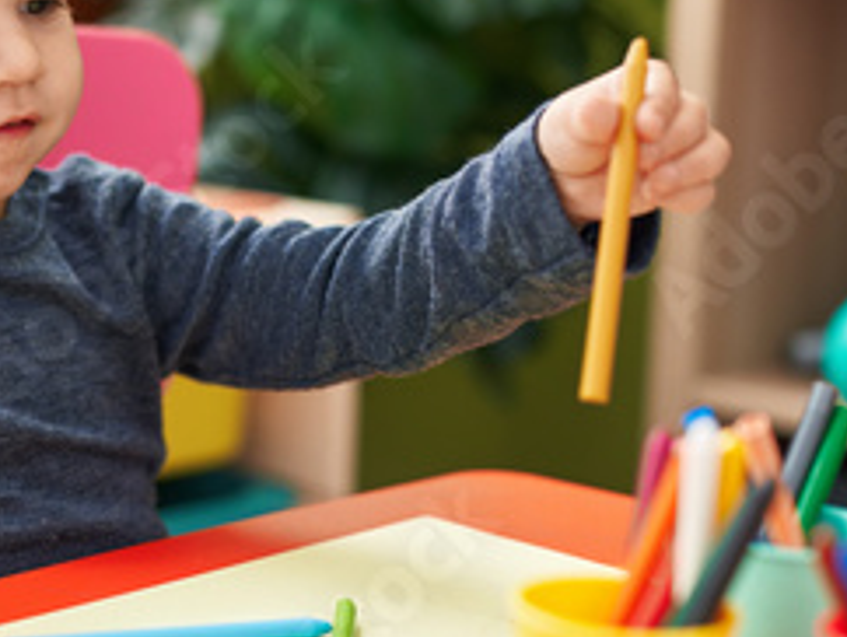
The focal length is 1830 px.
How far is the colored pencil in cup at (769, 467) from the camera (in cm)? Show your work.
Edges: (747, 412), (790, 547)
Actual span: about 4.0 cm
Apparent span = sqrt((790 - 747)^2 + (547 - 412)^2) = 142 px
Depth = focal length * actual span / apparent span = 1830 * 4.0 / 142 = 51.5 cm
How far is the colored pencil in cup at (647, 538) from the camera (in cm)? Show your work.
Edges: (677, 453), (619, 625)
Actual span: about 4.8 cm
Apparent span = sqrt((677 - 619)^2 + (625 - 453)^2) = 182 px
Depth = focal length * actual span / apparent span = 1830 * 4.8 / 182 = 48.3 cm
